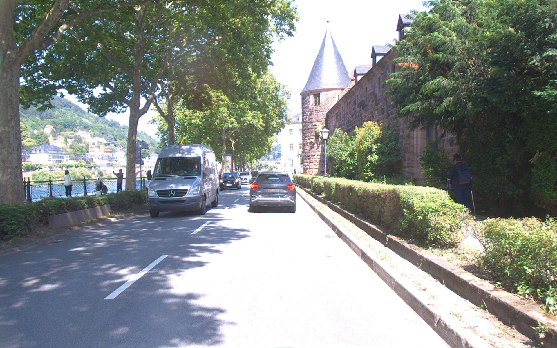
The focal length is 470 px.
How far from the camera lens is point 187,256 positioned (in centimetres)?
844

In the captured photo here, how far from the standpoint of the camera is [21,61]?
595 inches

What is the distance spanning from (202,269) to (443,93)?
8240 millimetres

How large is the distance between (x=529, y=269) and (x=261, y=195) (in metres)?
12.9

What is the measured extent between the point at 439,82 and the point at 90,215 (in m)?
11.5

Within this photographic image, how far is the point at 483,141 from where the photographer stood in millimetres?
13758

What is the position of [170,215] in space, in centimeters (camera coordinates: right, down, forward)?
(-413, 156, 1713)

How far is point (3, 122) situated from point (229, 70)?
26570 millimetres

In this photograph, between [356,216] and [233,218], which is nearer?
[356,216]

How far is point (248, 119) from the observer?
59927mm

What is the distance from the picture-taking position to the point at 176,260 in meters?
8.06

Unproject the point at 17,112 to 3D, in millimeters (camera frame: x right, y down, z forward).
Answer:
(-8606, -1826, 15158)

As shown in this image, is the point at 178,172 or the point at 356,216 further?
the point at 178,172

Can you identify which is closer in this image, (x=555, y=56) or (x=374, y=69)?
(x=555, y=56)

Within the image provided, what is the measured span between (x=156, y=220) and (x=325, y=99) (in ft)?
161

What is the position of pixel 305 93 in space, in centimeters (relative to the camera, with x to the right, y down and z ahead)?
(307, -1017, 6450)

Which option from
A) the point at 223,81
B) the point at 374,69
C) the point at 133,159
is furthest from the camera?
the point at 223,81

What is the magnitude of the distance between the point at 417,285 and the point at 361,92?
37129mm

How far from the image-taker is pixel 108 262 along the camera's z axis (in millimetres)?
8046

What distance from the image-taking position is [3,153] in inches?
585

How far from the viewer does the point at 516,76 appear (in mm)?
11436

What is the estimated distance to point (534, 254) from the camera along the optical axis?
4691 mm

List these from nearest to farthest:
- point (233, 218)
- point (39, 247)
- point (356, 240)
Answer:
point (356, 240), point (39, 247), point (233, 218)
